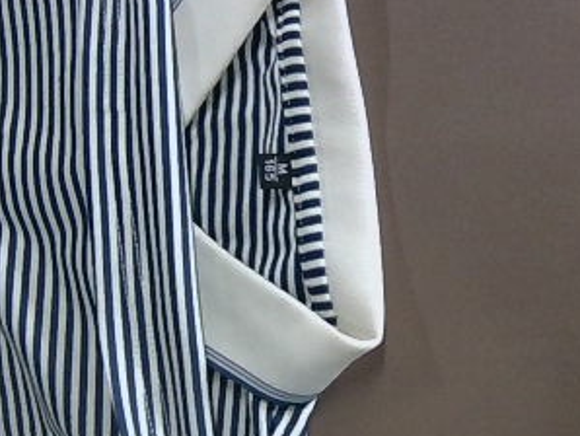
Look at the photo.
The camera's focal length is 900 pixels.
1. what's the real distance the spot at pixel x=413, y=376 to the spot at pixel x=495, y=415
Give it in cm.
3.4 cm
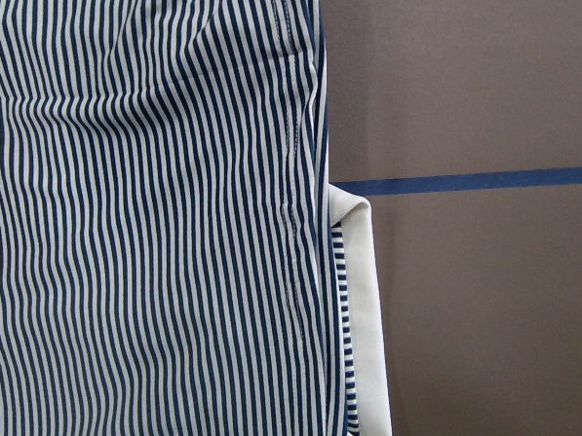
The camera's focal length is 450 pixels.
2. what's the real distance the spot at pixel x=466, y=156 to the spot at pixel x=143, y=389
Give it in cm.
25.2 cm
